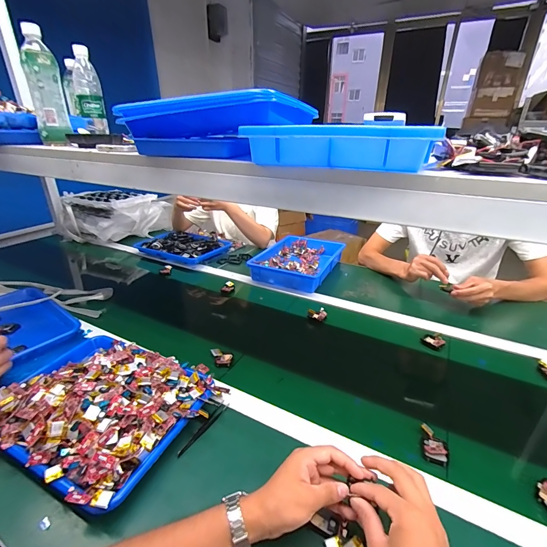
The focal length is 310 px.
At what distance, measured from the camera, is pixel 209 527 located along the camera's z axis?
33.0cm

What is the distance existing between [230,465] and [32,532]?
0.25 metres

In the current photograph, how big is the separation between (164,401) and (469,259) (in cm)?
102.4

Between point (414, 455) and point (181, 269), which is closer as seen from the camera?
point (414, 455)

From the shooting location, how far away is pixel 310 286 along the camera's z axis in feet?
3.00

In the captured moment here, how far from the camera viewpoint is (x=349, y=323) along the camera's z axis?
2.616 ft

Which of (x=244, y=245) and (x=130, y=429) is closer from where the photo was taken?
(x=130, y=429)

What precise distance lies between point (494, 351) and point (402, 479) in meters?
0.50

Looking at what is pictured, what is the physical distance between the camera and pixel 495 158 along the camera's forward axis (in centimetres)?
31.3

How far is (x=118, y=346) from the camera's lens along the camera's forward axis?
0.58 metres

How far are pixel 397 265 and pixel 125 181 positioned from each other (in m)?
0.83

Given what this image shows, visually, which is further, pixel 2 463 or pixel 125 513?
pixel 2 463

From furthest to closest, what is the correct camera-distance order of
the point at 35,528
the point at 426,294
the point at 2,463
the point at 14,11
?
the point at 14,11
the point at 426,294
the point at 2,463
the point at 35,528

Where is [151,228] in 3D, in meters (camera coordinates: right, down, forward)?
(-0.545, -0.202, 1.379)

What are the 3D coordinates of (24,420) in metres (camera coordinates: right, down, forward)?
(-0.370, 0.219, 0.458)

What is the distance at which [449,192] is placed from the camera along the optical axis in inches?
12.31

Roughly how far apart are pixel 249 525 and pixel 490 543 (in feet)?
0.96

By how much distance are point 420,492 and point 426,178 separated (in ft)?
1.08

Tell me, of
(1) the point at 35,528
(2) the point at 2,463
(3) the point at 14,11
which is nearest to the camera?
(1) the point at 35,528

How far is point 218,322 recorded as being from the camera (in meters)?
1.49

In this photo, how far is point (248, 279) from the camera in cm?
100.1

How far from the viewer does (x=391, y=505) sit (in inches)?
12.40

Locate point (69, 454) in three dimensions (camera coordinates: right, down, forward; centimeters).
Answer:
(-28.2, 25.0, 42.5)
